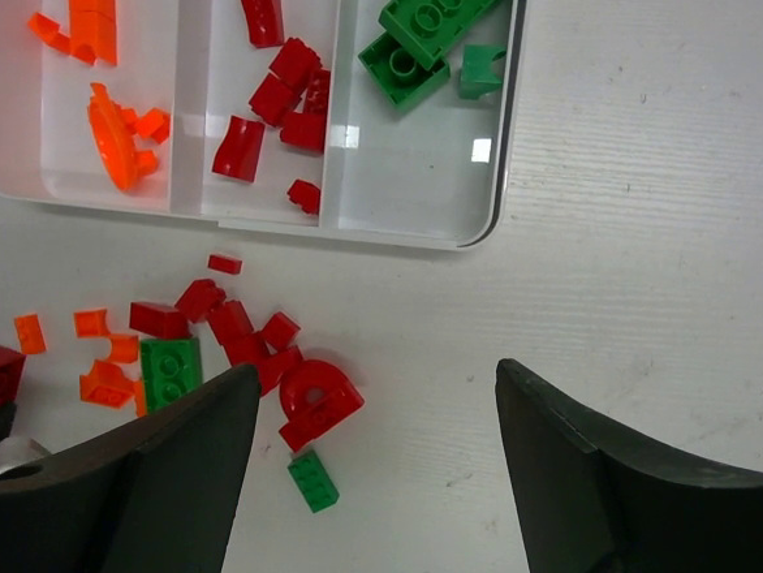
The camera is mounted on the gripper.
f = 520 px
Q1. Trimming the image upward from its lower edge, which of the green brick seen at (x=405, y=81) or the green block seen at (x=309, y=474) is the first to be trimmed off?
A1. the green block

Q2. Using only one horizontal arrow key, which one, left or right, walks a crosshair from the orange lego seen at (x=29, y=328) onto the green brick seen at (x=405, y=81)?
A2. right

Q3. If the photo were flipped upside down, which of the green block seen at (x=309, y=474) or the green brick seen at (x=405, y=81) would end up nearer the bottom edge?
A3. the green brick

Q4. Gripper shoves the orange lego seen at (x=29, y=328) sideways, camera view: which way does it go, left or right?
A4. left

